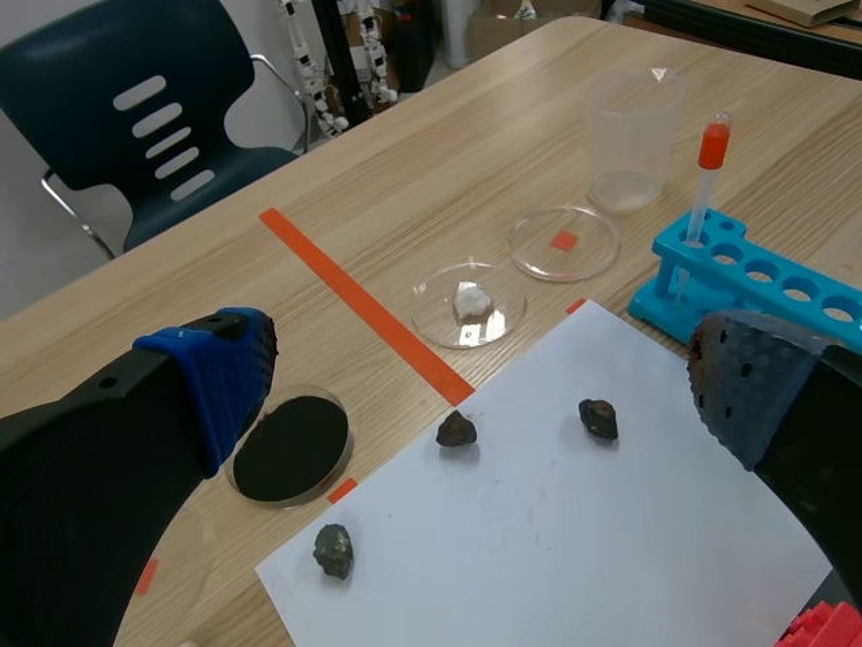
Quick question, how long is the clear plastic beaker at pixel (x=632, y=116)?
Estimated 11.4 cm.
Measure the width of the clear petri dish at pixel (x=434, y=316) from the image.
My estimate is 9.1 cm.
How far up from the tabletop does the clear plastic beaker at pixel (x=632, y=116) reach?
Its top is 9.0 cm up.
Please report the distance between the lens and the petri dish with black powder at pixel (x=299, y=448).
Looks like 35.6 cm.
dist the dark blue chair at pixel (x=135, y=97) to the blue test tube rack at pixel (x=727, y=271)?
Somewhere around 108.6 cm.
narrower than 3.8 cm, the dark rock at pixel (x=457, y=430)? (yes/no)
Yes
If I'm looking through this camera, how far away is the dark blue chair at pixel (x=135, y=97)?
99.1 cm, roughly.
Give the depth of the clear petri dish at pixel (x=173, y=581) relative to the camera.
About 31.3 cm.
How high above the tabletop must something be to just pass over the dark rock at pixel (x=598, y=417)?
It reaches 2.1 cm.
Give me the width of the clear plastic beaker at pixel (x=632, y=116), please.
roughly 6.8 cm
